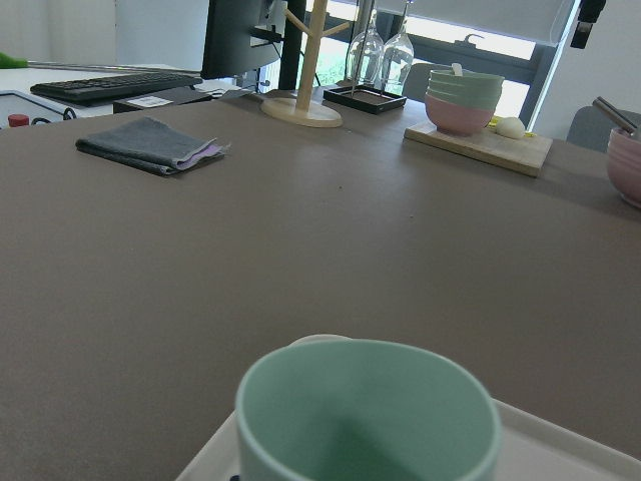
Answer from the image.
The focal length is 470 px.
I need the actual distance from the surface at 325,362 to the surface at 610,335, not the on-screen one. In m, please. roughly 0.311 m
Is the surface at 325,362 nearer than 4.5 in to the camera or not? no
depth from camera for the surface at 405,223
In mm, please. roughly 494 mm
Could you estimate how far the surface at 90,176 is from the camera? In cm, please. roughly 45.5 cm
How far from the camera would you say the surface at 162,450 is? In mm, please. roughly 211 mm
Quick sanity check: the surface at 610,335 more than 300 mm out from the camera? yes
